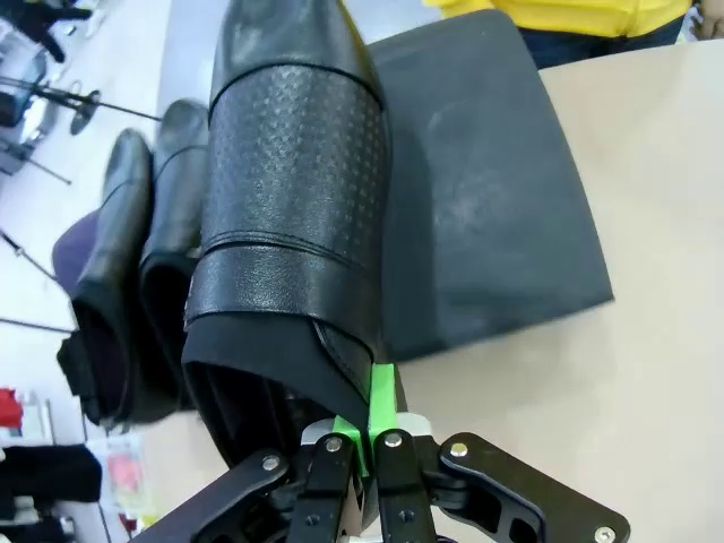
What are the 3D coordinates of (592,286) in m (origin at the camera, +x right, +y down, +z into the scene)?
(0.165, 0.006, 0.266)

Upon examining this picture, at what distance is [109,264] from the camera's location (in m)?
0.279

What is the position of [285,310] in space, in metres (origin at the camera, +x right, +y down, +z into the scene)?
(-0.024, 0.010, 0.124)

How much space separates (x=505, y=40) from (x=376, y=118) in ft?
0.645

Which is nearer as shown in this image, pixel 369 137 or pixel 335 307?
pixel 335 307

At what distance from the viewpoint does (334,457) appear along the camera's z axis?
108 millimetres

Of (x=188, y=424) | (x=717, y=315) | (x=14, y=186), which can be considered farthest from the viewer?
(x=14, y=186)

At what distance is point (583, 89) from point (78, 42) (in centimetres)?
405.0

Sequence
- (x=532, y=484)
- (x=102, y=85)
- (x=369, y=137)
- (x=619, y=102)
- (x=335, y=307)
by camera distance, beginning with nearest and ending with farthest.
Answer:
(x=532, y=484), (x=335, y=307), (x=369, y=137), (x=619, y=102), (x=102, y=85)

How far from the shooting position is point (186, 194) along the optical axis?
276mm

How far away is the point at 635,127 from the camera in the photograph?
13.03 inches

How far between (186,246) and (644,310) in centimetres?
37.1

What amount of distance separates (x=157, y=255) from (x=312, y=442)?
18.9cm

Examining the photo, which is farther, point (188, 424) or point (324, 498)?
point (188, 424)

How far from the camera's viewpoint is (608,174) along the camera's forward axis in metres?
0.334

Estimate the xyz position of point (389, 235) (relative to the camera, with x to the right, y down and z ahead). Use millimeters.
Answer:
(19, -32, 304)

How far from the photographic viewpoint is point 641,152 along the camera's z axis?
1.067 feet

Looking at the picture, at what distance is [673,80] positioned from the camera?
0.321 m

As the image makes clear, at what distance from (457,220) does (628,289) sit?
0.572 ft

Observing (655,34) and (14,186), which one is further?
(14,186)

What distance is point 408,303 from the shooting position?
0.301 m

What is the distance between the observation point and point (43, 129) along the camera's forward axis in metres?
2.335

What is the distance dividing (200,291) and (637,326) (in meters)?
0.343
